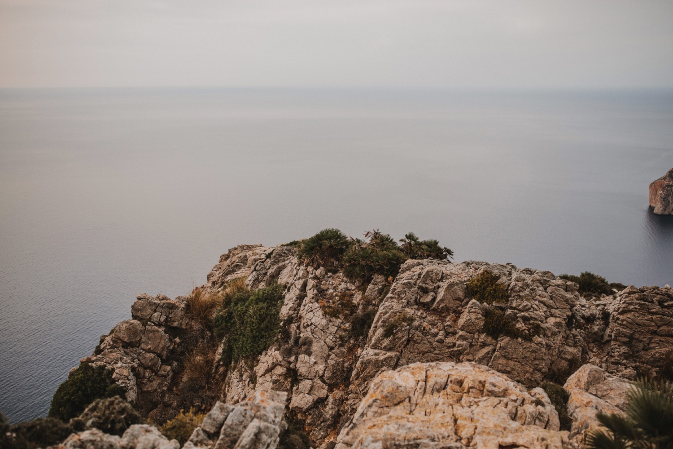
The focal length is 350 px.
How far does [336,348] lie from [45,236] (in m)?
60.3

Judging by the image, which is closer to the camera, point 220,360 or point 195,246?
point 220,360

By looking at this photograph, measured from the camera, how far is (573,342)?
12.9 m

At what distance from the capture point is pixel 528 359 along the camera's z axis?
40.5 feet

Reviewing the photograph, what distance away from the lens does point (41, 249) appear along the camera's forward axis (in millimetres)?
50156

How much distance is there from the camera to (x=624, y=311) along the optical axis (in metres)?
13.0

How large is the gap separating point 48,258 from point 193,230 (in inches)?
762

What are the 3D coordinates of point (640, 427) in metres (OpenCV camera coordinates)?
(6.09, 4.07, 7.09)

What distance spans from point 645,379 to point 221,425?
9798 millimetres

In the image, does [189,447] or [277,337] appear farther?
[277,337]

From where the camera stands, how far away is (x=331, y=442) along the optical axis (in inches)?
477

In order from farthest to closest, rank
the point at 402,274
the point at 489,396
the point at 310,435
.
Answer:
the point at 402,274, the point at 310,435, the point at 489,396

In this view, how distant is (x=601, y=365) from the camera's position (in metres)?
12.4

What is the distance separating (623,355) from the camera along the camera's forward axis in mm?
12375

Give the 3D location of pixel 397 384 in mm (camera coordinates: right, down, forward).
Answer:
(1724, 4518, 9992)

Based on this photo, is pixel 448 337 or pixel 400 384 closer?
pixel 400 384

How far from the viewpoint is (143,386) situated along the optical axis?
50.0 ft

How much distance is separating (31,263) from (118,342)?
41.8 m

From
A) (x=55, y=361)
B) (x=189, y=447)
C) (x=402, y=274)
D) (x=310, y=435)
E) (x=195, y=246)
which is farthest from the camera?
(x=195, y=246)

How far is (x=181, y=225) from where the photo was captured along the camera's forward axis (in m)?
62.2

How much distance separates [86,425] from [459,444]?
872 cm

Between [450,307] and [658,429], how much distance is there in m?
7.41

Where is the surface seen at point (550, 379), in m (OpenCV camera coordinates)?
(7.42, 5.38, 12.27)
